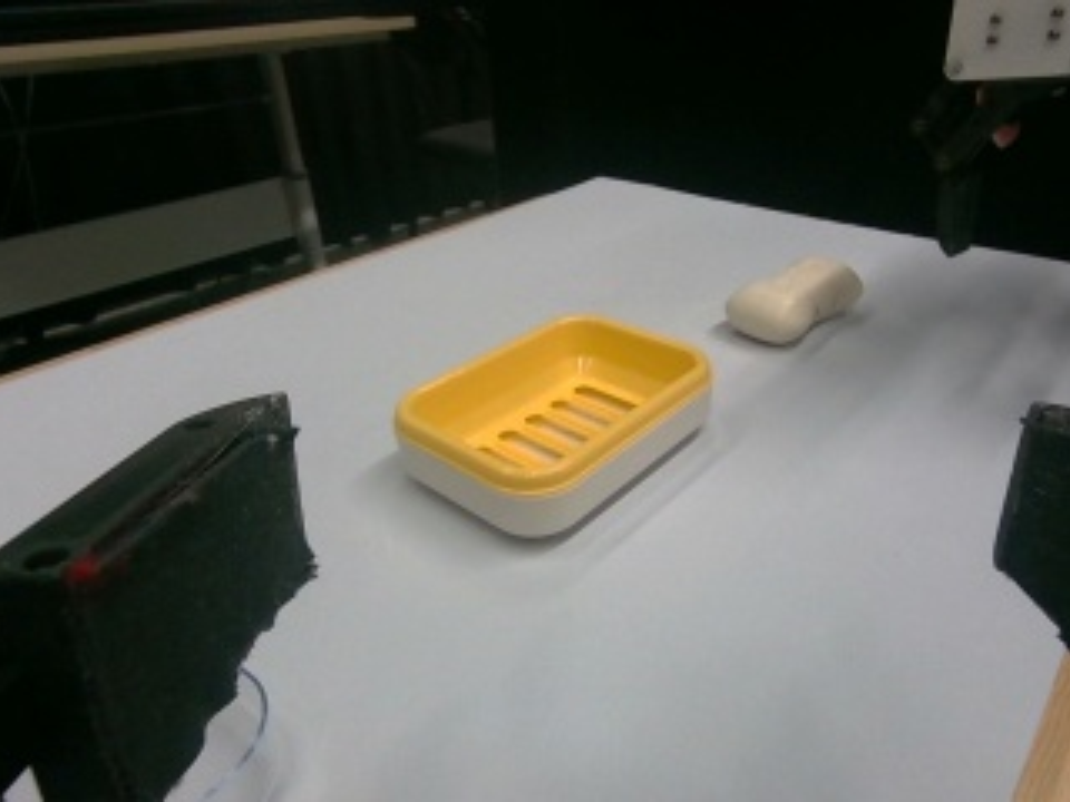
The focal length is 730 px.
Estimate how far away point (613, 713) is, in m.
0.22
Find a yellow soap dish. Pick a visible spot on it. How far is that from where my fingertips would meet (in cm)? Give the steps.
Where the fingertips would meet: at (644, 449), depth ≈ 11.4 cm
Yellow soap dish: at (529, 432), depth ≈ 33.2 cm
Ahead = object depth - fingertip depth = 33.2 - 11.4 = 21.8 cm
Right of the fingertips ≈ -3.3 cm
Down from the fingertips ≈ 0.7 cm
Total distance = √(ahead² + right² + down²) = √(21.8² + (-3.3)² + 0.7²) = 22.1 cm
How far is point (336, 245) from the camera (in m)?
2.38
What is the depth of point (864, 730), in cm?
21.2
